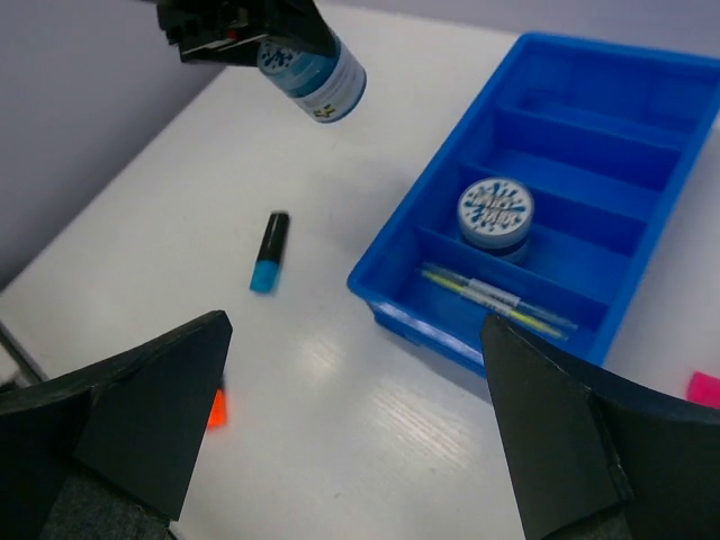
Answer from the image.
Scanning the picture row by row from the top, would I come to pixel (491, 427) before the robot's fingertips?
No

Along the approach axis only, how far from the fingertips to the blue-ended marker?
251 millimetres

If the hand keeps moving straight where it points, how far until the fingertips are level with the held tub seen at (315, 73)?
261 millimetres

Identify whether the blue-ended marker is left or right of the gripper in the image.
Left

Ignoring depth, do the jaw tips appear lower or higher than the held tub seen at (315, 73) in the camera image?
Lower

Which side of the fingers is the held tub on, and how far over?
39 millimetres to the left

